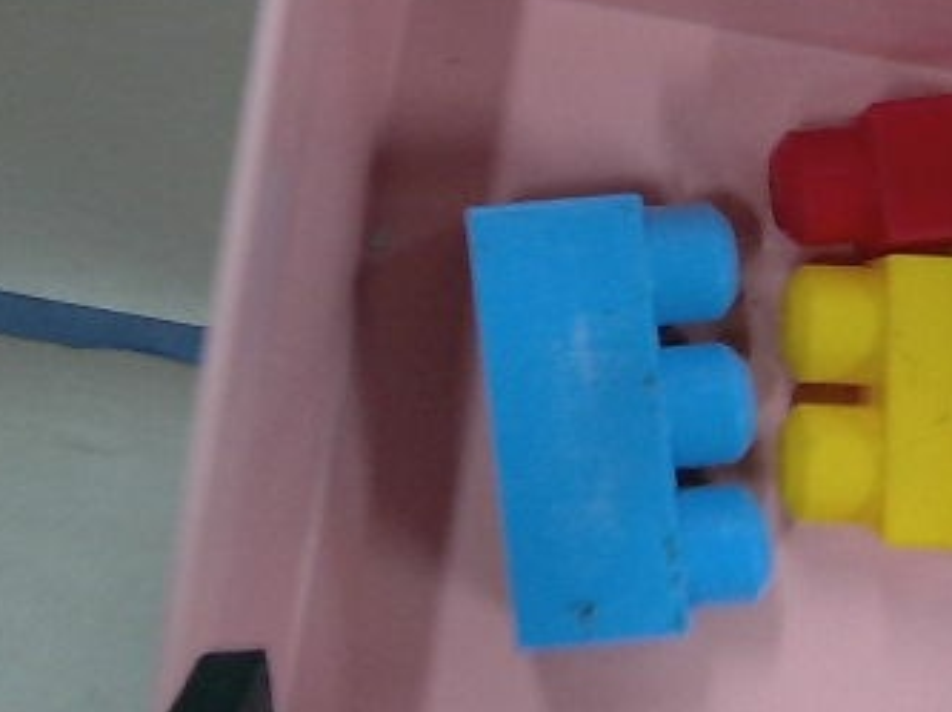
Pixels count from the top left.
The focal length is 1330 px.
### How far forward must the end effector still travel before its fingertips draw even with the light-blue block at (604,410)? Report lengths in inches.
Roughly 4.9 inches.

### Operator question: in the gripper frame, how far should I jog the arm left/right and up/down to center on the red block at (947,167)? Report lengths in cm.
Go 6.8 centimetres right and 4.8 centimetres up.

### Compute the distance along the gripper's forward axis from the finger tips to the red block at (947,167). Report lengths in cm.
Approx. 14.3 centimetres.

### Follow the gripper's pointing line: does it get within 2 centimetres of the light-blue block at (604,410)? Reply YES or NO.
YES

